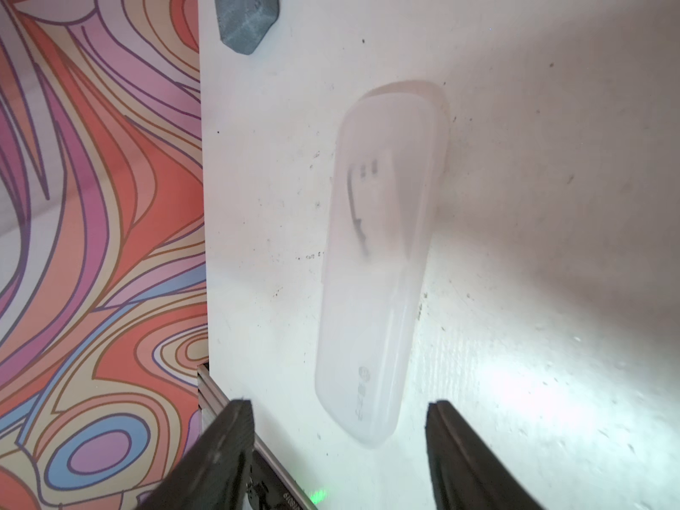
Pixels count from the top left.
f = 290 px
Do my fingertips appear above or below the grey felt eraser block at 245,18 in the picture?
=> below
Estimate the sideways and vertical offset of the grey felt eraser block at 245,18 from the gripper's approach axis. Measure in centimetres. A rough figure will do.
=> 9 centimetres left; 15 centimetres up
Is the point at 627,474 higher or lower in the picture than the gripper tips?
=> lower
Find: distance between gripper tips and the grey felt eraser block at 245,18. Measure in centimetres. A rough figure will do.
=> 31 centimetres
